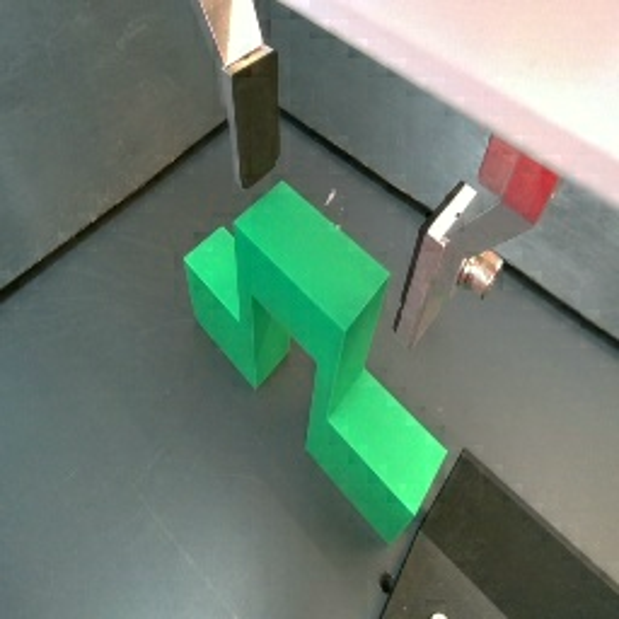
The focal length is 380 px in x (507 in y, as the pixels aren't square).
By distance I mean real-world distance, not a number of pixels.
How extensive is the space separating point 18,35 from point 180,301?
0.17 metres

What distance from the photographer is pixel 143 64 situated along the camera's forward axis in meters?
0.30

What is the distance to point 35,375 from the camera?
229 millimetres

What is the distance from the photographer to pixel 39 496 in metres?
0.20

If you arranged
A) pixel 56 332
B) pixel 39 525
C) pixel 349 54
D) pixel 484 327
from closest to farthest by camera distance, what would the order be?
pixel 39 525 < pixel 56 332 < pixel 484 327 < pixel 349 54

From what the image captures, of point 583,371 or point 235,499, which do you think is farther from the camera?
point 583,371

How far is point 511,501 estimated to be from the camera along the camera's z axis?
17.8cm

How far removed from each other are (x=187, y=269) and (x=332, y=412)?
10.7cm

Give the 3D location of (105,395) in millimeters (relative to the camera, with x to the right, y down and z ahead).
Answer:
(-119, 38, 227)

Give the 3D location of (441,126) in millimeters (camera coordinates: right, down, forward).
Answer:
(110, -111, 299)

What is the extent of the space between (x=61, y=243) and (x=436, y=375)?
0.27 meters

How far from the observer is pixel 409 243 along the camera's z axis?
30.5cm

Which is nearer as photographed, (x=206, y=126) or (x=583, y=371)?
(x=583, y=371)

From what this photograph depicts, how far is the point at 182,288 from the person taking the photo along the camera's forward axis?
26.8cm

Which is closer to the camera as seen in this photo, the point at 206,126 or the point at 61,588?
the point at 61,588

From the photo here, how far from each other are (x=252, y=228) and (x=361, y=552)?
0.14 metres

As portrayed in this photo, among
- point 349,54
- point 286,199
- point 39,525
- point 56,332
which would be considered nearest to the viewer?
point 286,199

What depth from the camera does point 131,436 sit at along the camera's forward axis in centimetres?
21.7

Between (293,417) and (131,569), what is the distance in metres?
0.10

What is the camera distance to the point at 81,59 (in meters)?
0.27

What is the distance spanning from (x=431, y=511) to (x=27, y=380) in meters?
0.24

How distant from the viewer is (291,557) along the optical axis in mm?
194

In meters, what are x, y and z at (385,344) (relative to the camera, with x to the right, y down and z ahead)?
(0.057, 0.016, 0.257)
